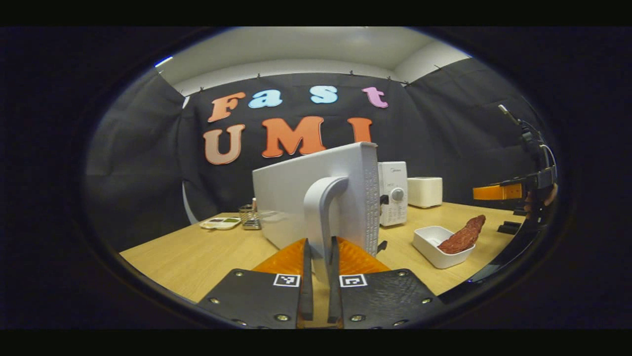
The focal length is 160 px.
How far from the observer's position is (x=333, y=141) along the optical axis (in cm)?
88.5

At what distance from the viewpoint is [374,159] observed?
128 millimetres

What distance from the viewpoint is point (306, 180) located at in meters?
0.18

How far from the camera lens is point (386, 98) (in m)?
0.86

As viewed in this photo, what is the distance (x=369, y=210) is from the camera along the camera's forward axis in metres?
0.12

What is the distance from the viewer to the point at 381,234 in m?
0.36

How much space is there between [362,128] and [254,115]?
722 mm

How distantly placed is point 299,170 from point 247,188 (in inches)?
34.27

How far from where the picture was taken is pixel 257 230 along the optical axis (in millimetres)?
517

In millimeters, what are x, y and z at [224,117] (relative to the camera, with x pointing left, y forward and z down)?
(672, 915, -535)

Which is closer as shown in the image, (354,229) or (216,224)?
(354,229)

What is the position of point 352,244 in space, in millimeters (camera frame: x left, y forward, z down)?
(-29, 118, 58)

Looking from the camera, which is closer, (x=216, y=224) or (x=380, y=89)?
(x=216, y=224)

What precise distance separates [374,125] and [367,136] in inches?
4.72

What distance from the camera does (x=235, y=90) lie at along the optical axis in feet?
3.01

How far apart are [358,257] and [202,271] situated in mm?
337

